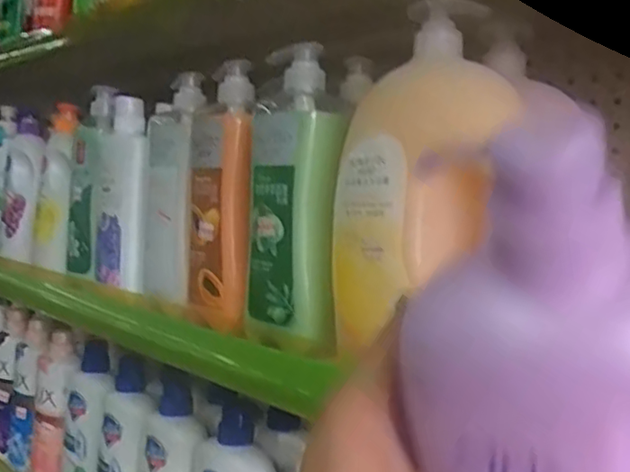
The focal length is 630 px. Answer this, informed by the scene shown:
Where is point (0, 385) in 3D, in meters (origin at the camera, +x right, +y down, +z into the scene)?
(-0.486, 0.232, 0.977)

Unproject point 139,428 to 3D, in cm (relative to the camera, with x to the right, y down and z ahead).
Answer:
(-20.0, 21.9, 71.9)

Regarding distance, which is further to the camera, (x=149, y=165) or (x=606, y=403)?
(x=149, y=165)

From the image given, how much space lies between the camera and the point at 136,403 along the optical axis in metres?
0.724

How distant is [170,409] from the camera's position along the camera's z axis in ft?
2.231

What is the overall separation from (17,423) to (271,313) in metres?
0.613

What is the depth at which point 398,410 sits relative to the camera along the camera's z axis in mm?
213

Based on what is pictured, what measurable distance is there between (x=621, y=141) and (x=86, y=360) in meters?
0.692

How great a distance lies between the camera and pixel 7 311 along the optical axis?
3.315 feet

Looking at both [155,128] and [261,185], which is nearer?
[261,185]

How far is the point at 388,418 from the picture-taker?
215mm

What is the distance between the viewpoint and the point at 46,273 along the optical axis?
743 mm

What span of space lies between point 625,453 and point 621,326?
3.7cm

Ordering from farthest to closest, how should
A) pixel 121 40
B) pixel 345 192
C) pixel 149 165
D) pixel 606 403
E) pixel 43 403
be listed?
pixel 43 403 → pixel 121 40 → pixel 149 165 → pixel 345 192 → pixel 606 403

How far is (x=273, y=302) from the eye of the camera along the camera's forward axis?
0.515m

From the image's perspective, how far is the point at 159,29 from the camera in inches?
32.33

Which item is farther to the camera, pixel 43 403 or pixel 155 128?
pixel 43 403

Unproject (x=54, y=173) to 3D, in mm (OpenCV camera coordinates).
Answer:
(-361, -87, 876)

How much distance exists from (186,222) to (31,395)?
472mm

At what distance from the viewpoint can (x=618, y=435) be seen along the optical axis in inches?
6.78

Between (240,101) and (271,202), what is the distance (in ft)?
0.432

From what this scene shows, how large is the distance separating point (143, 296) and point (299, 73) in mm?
312

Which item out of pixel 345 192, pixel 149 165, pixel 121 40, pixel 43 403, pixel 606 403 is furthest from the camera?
pixel 43 403
